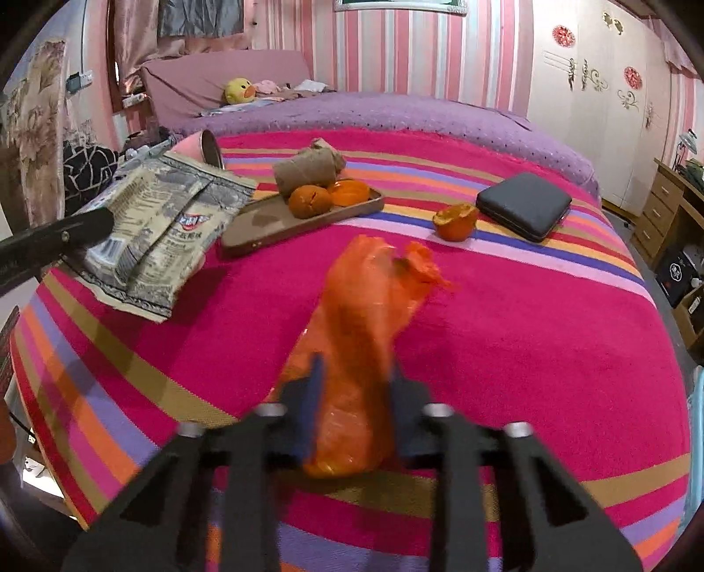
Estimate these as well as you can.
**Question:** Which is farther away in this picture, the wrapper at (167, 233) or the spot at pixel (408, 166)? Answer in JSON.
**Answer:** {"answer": "spot at pixel (408, 166)"}

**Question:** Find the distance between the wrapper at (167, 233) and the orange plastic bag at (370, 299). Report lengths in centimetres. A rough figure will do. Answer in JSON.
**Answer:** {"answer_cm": 12}

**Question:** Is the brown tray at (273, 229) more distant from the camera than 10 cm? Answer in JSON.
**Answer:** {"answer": true}

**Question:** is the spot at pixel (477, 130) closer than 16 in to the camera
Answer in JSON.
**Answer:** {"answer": false}

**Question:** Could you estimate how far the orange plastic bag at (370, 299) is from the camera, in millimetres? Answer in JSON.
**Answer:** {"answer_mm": 126}

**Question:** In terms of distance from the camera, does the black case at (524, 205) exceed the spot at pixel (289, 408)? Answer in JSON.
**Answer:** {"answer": true}

